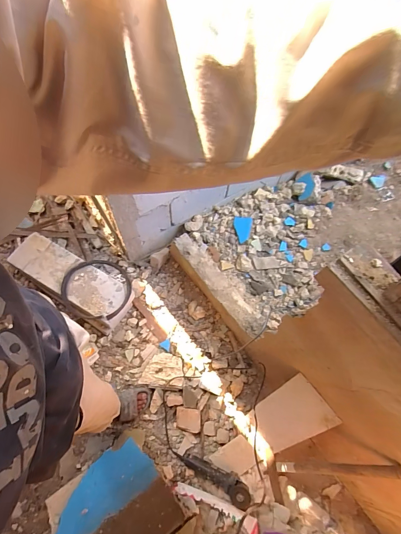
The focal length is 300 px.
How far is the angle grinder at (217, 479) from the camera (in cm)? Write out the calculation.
Opposite edges: (173, 451), (246, 510)
Physical size ≈ 38.4 cm
Apparent size = √((246 − 173)² + (510 − 451)²) = 94 px
Depth = focal length × physical size / apparent size = 300 × 38.4 / 94 = 122.6 cm
